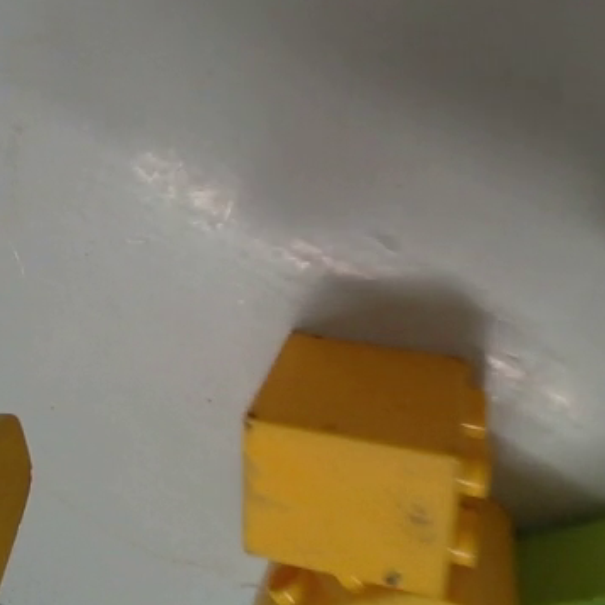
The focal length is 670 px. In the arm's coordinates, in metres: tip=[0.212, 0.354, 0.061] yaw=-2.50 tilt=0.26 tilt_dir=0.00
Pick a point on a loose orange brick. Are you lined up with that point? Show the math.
Loose orange brick: at (365, 456)
Going straight down, the gripper lands at: (374, 304)
Offset right in the picture ≈ 0.003 m
Offset up in the picture ≈ -0.014 m
Picture right, in the arm's axes = (cos(yaw), sin(yaw)) = (cos(-2.50), sin(-2.50)) = (-0.801, -0.598)
Picture up, in the arm's axes = (-sin(yaw), cos(yaw)) = (0.598, -0.801)
Move = offset right * picture right + offset up * picture up = 0.003 * (-0.801, -0.598) + (-0.014) * (0.598, -0.801) = (-0.011, 0.009) m
New position = tip + move = (0.212, 0.354) + (-0.011, 0.009) = (0.201, 0.363) m
Length of the move = sqrt((-0.011)^2 + 0.009^2) = 0.014 m
Lined up (within 0.02 m)? 0.014 < 0.02, so yes
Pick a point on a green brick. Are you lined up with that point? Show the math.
Green brick: at (577, 570)
Going straight down, the gripper lands at: (374, 304)
Offset right in the picture ≈ 0.044 m
Offset up in the picture ≈ -0.047 m
Picture right, in the arm's axes = (cos(yaw), sin(yaw)) = (cos(-2.50), sin(-2.50)) = (-0.801, -0.598)
Picture up, in the arm's axes = (-sin(yaw), cos(yaw)) = (0.598, -0.801)
Move = offset right * picture right + offset up * picture up = 0.044 * (-0.801, -0.598) + (-0.047) * (0.598, -0.801) = (-0.063, 0.011) m
New position = tip + move = (0.212, 0.354) + (-0.063, 0.011) = (0.149, 0.365) m
Length of the move = sqrt((-0.063)^2 + 0.011^2) = 0.064 m
Lined up (within 0.02 m)? 0.064 >= 0.02, so no
